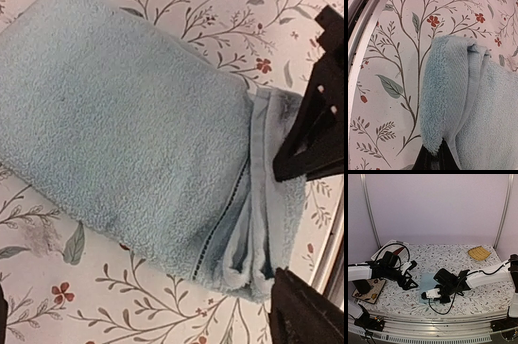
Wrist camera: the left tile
**Robot, how far are your fingertips from the blue towel at <111, 134>?**
~5.3 inches

